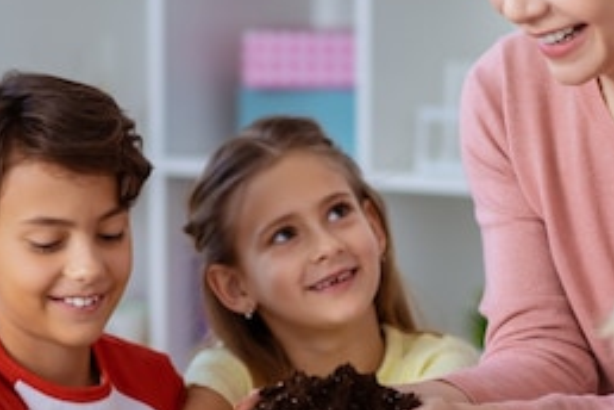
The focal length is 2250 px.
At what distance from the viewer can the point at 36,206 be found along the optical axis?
2007 mm

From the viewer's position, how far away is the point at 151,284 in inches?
147

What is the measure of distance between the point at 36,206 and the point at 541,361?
0.48m

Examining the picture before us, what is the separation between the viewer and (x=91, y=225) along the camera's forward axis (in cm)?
202

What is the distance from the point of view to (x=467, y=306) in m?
3.74

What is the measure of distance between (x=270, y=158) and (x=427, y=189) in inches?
46.5

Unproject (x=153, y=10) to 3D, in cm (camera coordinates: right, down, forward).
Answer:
(-25, -32, 371)

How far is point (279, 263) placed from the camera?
229cm

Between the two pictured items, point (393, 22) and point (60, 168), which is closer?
point (60, 168)

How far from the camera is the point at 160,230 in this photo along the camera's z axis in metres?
3.73

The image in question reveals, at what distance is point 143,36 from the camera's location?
412cm

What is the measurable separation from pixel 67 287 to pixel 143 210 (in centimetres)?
203

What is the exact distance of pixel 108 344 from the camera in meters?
2.14

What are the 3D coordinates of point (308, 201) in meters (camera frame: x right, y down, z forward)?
(0.00, 0.00, 2.30)

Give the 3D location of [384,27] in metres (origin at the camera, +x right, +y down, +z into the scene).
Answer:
(0.12, -0.28, 3.58)

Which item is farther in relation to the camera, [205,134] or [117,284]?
[205,134]

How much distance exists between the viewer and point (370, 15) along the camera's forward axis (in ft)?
11.6

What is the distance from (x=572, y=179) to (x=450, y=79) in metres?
1.58

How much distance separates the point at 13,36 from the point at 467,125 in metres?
1.93

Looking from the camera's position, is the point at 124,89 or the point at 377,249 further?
the point at 124,89

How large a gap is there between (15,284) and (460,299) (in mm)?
1830
